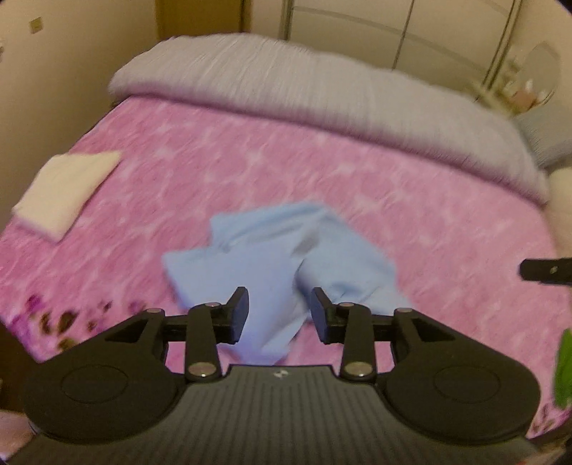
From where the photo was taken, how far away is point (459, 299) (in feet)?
1.830

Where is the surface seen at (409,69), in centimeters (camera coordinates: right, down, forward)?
(100.7, -124.8, 163.5)

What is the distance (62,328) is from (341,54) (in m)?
2.251

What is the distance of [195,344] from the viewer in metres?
0.072

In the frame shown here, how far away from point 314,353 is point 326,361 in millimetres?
29

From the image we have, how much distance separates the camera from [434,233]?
0.676m

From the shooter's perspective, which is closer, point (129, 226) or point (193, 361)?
point (193, 361)

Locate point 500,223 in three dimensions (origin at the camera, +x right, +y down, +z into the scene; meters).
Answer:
(0.816, -0.021, 0.739)

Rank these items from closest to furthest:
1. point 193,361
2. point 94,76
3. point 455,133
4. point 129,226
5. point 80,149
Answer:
point 193,361 < point 129,226 < point 80,149 < point 455,133 < point 94,76

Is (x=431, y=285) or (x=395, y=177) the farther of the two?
(x=395, y=177)

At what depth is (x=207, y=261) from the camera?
483 mm

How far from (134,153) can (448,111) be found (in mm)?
1221

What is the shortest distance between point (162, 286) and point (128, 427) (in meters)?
0.516

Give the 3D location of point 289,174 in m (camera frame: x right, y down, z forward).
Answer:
(0.023, -0.154, 0.738)

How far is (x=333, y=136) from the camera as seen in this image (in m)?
0.862

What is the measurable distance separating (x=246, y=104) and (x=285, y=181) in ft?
1.144

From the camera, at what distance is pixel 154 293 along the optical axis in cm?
48.6

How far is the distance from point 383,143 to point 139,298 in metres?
0.852

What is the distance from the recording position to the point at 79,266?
477 mm

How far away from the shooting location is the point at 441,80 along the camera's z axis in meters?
1.601

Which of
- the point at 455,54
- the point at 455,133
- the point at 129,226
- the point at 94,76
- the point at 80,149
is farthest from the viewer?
the point at 455,54

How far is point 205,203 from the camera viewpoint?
0.647m

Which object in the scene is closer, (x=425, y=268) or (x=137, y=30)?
(x=425, y=268)
